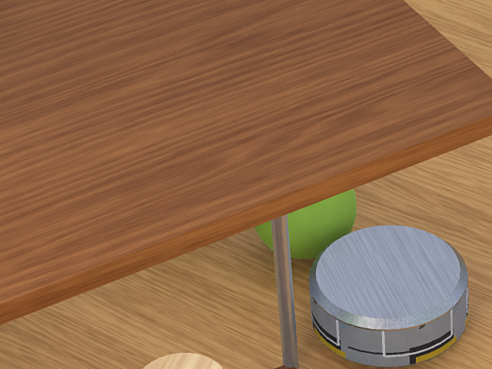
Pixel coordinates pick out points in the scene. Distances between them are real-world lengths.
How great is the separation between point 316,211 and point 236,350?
89 millimetres

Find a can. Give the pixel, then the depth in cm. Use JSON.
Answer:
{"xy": [389, 296], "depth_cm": 113.7}

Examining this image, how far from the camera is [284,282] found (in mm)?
1101

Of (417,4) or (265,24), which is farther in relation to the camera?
(417,4)

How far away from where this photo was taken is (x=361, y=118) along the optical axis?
80.3 cm

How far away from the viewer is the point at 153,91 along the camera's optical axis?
2.708 feet

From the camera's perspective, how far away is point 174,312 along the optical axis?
1.193 metres

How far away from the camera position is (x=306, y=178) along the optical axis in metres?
0.776

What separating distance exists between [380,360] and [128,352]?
13.8cm

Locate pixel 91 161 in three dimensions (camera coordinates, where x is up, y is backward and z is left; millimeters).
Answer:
(9, -794, 57)

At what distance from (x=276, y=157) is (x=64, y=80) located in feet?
0.327

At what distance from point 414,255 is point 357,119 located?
36.8 cm

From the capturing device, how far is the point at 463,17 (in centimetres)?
140.1

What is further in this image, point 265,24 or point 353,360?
point 353,360

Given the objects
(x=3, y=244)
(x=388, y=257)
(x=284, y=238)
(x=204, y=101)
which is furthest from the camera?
(x=388, y=257)

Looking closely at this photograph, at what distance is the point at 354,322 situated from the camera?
3.699 ft

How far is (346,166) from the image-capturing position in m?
0.780

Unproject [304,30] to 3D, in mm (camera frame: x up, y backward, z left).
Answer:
(61, -851, -23)
